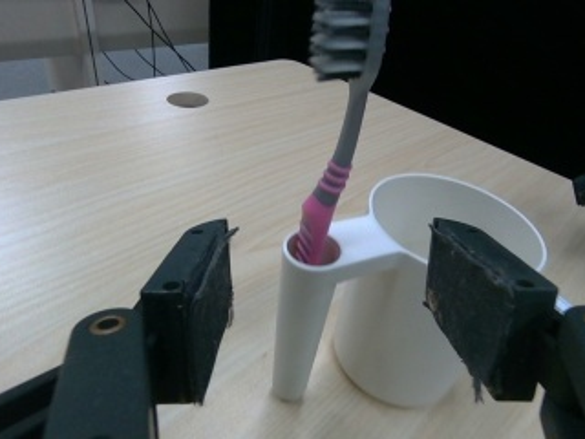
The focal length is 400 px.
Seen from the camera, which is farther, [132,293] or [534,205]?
[534,205]

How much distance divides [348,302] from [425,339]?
4.0cm

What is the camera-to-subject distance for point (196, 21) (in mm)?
1675

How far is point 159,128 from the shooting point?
409 millimetres

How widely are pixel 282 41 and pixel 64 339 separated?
3.961 feet

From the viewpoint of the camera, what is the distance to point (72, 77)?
1.586m

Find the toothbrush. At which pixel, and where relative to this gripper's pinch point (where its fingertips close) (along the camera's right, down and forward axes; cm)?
(342, 138), offset (0.3, -3.0, 0.5)

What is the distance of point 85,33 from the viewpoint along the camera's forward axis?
1400 mm

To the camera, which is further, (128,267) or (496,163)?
(496,163)

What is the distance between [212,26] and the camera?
140.5 cm

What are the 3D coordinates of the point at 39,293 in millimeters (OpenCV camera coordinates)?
(-145, 42, 227)

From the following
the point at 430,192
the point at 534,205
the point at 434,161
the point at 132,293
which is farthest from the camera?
the point at 434,161

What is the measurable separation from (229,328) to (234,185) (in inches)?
5.88

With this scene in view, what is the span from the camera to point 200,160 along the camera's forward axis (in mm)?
369

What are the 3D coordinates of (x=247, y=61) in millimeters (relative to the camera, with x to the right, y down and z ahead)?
(-153, -545, 1361)

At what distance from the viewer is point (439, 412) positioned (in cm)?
20.2

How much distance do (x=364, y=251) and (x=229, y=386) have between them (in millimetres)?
109

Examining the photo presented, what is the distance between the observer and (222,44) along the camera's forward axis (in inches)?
55.58
